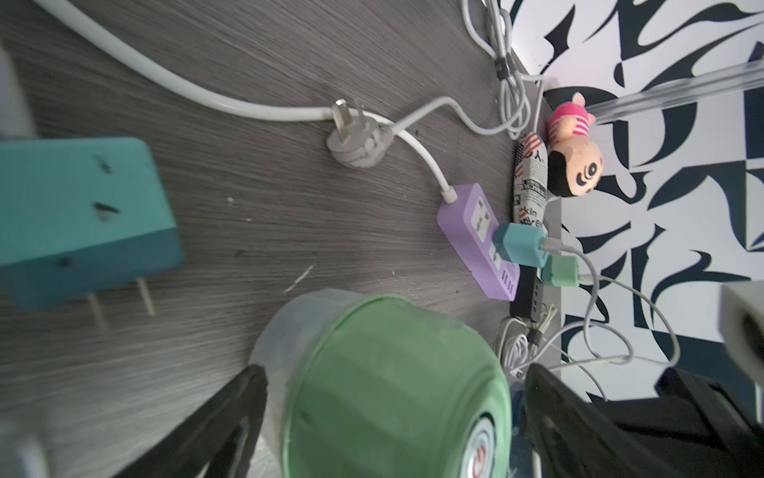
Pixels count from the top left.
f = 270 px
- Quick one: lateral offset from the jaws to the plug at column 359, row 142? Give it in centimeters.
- Left: 2 centimeters.
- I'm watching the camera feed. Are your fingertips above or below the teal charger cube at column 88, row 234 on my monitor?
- Below.
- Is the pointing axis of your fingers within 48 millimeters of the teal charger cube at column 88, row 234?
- No.
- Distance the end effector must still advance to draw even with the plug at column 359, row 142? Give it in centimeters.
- 10 centimeters.
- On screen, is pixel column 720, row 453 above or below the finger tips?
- Below.
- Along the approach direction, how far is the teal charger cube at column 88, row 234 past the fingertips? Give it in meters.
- 0.01 meters.
